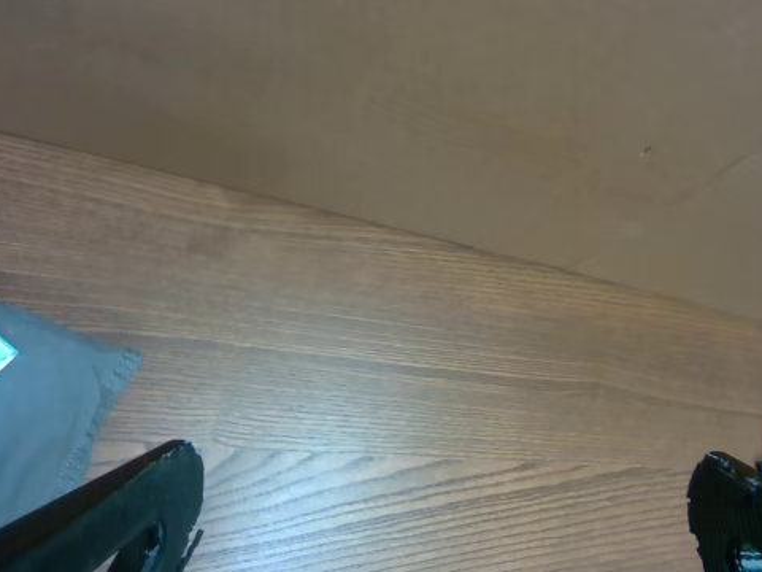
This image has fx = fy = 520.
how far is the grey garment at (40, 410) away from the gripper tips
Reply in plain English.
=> Straight-line range from the fingertips to the grey garment: 34.6 centimetres.
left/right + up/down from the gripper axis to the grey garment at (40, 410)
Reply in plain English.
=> The sideways and vertical offset from the gripper's axis to the grey garment at (40, 410) is 25.8 centimetres left and 13.9 centimetres down.
